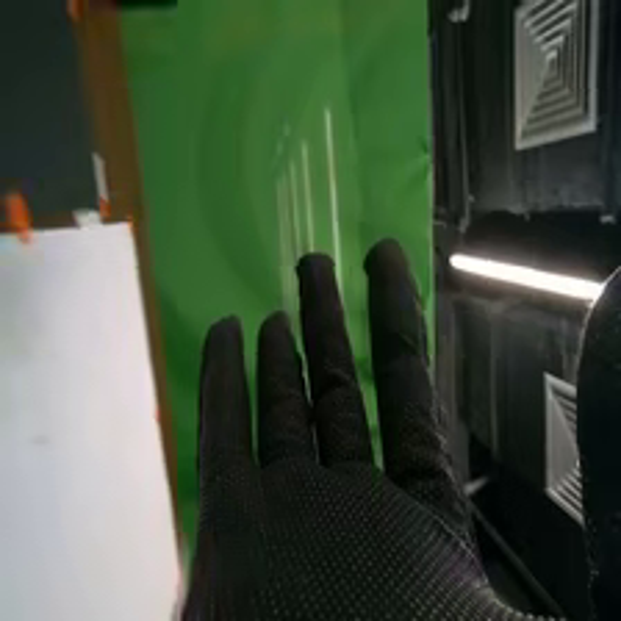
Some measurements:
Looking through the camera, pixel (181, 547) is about 446 mm away.
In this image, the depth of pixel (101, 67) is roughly 377 mm.
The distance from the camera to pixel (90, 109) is 338 mm.
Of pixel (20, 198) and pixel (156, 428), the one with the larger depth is pixel (156, 428).
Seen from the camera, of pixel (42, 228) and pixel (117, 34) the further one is pixel (117, 34).
